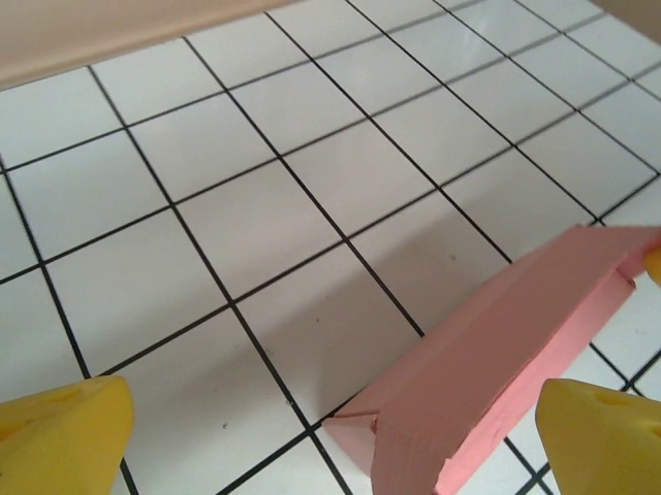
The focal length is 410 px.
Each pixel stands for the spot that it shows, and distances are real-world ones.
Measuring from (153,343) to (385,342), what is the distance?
156 millimetres

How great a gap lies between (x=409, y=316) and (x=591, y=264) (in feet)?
0.440

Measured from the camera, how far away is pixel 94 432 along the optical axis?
81 millimetres

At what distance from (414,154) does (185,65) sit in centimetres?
24.7

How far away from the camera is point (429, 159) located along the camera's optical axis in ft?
1.220

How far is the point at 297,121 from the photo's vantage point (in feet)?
1.256

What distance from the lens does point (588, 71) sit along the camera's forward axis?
459 mm

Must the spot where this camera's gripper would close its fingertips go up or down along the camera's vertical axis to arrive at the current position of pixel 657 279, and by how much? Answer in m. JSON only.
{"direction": "up", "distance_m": 0.020}

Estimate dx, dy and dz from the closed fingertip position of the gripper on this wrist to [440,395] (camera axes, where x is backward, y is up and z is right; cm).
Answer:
(-6.0, -2.1, 4.1)

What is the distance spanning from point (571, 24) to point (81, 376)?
25.12 inches

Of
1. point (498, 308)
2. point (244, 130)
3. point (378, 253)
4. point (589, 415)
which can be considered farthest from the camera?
point (244, 130)

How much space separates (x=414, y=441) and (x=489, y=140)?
0.326m

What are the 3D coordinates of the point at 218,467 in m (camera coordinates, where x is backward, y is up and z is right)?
(-0.237, -0.128, -0.064)

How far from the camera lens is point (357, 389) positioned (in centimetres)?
26.6

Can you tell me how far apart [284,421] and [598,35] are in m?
0.571

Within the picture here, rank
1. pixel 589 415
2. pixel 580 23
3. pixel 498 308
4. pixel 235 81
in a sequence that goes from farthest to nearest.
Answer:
pixel 580 23
pixel 235 81
pixel 498 308
pixel 589 415

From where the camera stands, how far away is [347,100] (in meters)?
0.403

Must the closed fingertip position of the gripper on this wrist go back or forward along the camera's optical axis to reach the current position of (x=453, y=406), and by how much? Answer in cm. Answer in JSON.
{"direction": "forward", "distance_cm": 5.1}

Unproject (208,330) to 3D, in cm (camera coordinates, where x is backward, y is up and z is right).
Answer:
(-27.7, -5.5, -8.2)

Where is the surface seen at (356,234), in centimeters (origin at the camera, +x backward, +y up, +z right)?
(-32.5, 1.2, 2.2)

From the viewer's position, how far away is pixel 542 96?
1.413ft

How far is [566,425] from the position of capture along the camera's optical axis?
83mm

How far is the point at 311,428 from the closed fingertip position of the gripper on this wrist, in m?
0.176

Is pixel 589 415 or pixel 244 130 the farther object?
pixel 244 130

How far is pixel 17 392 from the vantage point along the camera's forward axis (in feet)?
0.815

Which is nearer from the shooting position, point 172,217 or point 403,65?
point 172,217

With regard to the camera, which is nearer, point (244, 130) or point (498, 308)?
point (498, 308)
